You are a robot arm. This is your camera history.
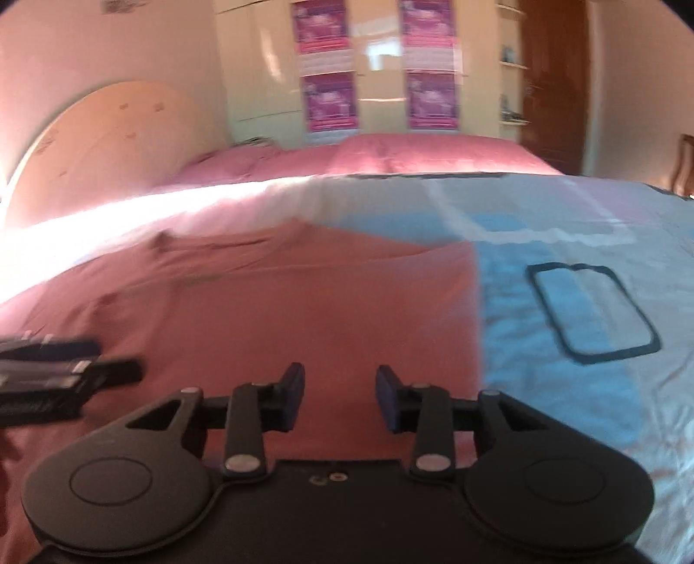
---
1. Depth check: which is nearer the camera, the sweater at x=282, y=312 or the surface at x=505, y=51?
The sweater at x=282, y=312
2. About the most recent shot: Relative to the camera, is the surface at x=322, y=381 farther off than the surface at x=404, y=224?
No
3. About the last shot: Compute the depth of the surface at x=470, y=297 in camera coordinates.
24 cm
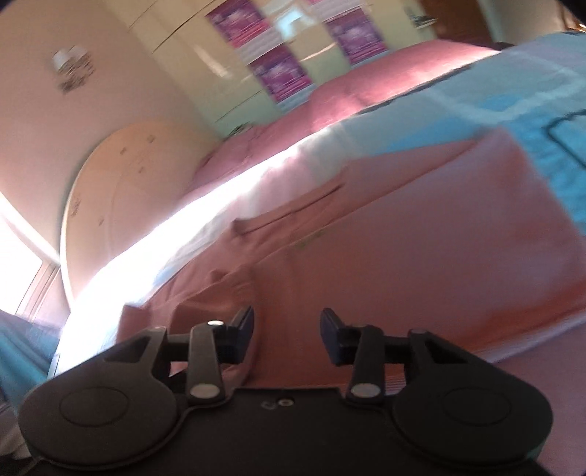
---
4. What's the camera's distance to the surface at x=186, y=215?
55 cm
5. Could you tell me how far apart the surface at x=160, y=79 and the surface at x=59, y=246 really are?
166 cm
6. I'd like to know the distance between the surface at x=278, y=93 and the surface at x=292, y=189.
216 cm
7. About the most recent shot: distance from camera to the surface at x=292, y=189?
37 cm
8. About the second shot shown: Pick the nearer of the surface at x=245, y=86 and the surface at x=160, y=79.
The surface at x=160, y=79
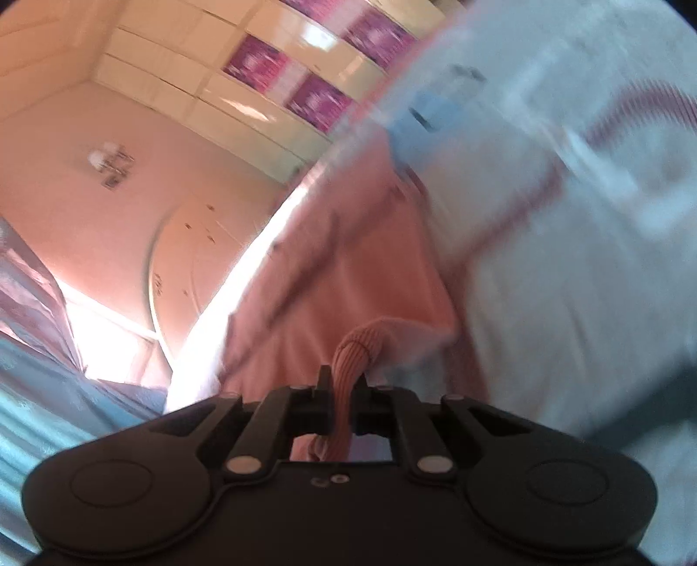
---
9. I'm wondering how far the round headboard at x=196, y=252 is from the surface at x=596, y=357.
185 cm
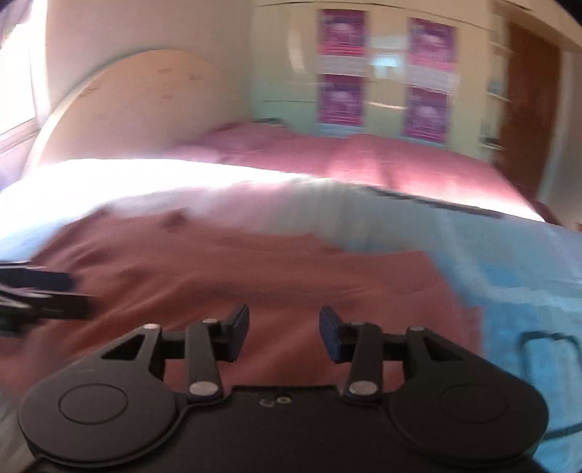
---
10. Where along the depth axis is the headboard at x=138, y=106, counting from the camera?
104 cm
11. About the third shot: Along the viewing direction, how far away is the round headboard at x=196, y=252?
166 cm
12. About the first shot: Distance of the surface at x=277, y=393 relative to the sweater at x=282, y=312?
15 cm
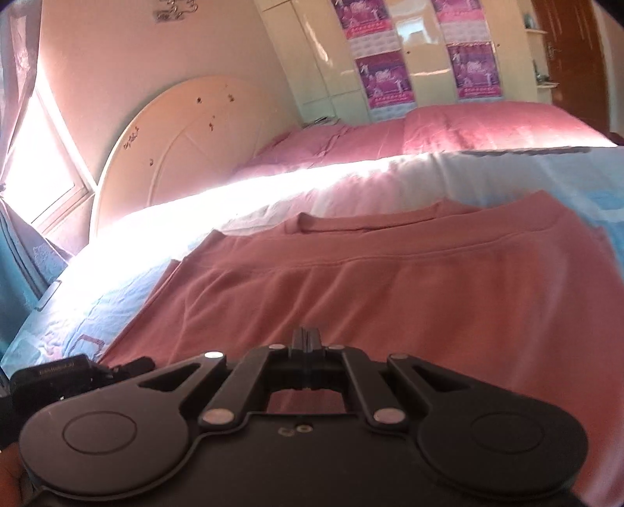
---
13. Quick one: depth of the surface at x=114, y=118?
90 cm
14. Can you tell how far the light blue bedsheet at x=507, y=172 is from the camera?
32 cm
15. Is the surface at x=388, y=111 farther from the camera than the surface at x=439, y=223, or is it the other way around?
The surface at x=388, y=111
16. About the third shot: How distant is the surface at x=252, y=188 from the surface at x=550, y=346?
262 cm
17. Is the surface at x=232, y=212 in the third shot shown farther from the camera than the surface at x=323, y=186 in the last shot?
Yes
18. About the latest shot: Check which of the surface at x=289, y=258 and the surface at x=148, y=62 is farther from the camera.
The surface at x=148, y=62
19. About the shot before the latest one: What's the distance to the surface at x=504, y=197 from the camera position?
100 cm
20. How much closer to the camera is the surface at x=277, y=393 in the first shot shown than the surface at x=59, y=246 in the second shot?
76 cm
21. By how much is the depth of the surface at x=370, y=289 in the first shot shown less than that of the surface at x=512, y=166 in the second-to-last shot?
181 cm
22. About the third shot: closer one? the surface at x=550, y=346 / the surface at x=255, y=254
The surface at x=550, y=346
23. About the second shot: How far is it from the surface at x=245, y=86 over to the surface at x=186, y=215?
202 cm
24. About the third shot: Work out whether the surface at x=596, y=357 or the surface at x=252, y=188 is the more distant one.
The surface at x=252, y=188
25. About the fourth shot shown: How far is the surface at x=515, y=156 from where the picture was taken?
197 cm
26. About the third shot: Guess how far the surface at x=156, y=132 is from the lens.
197 cm
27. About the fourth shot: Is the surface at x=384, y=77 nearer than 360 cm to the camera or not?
Yes
